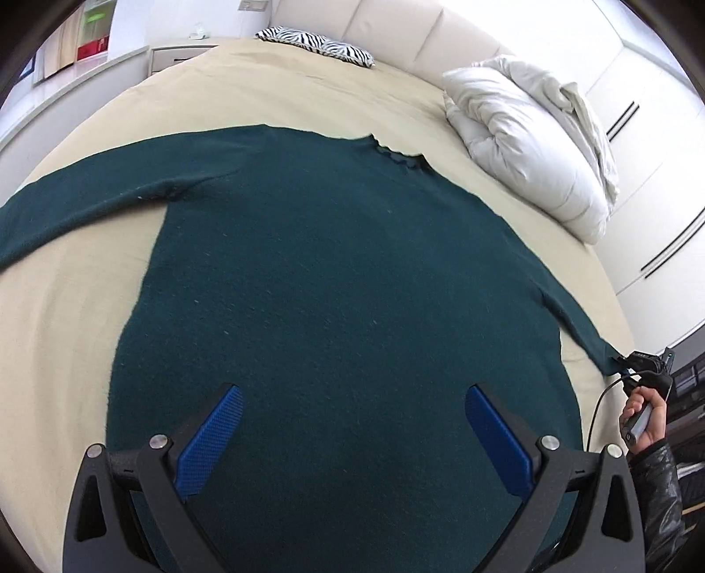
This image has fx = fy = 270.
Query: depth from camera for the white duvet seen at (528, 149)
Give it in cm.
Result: Looks like 42.8 cm.
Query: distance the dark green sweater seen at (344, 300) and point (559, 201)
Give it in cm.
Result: Close to 67.5 cm.
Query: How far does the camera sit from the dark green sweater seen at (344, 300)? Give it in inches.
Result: That's 7.6 in.
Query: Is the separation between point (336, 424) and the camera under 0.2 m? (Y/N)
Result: Y.
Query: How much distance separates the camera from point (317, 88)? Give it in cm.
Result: Roughly 45.5 cm from the viewpoint.
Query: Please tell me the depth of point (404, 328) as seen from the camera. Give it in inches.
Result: It's 7.8 in away.
